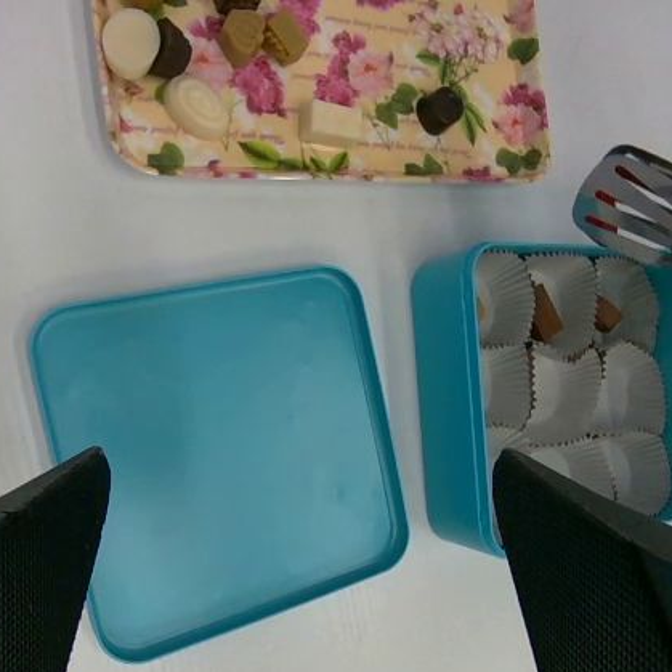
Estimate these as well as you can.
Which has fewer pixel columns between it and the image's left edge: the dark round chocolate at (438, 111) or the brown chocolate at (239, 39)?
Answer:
the brown chocolate
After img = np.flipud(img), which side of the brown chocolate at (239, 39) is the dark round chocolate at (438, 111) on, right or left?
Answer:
right
